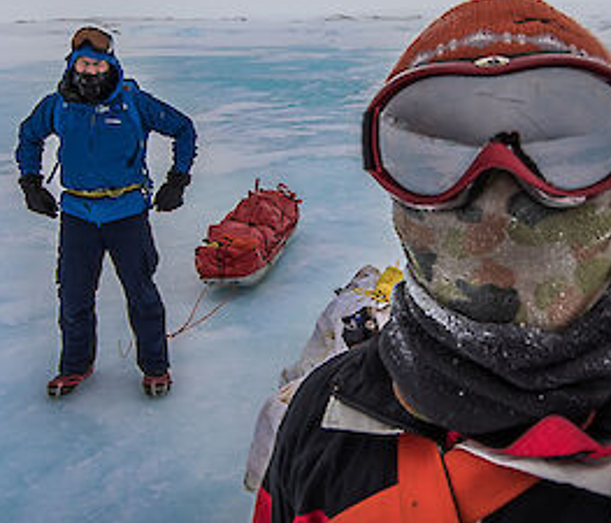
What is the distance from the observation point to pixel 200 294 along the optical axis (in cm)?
439

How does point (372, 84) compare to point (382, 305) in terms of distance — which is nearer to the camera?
point (382, 305)

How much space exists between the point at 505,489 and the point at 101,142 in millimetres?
2555

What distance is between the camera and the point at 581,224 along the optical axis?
3.03 ft

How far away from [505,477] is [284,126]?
972 cm

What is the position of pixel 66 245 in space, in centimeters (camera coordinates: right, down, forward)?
(-115, -10, 316)

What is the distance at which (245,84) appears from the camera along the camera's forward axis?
53.1 ft

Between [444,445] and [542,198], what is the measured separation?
39cm

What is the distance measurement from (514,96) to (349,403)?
1.84 ft

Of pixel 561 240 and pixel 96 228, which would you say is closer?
pixel 561 240

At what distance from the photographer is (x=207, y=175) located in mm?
7412

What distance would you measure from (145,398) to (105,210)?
3.17 feet

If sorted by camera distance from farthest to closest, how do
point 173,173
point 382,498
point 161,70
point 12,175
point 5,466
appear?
point 161,70
point 12,175
point 173,173
point 5,466
point 382,498

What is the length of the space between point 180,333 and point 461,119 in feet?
10.4

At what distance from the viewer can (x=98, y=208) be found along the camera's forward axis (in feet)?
9.99

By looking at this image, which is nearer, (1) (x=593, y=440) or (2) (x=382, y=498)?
(1) (x=593, y=440)

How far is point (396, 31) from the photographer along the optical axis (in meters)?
34.4

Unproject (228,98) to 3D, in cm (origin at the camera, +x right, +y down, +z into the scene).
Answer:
(-168, -368, 1373)

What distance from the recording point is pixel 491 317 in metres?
0.94

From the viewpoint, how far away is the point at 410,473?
0.92 m

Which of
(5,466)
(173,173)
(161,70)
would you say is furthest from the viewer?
(161,70)

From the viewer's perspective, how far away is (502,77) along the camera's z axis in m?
0.99

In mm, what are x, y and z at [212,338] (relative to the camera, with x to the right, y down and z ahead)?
(-537, 427, 3868)
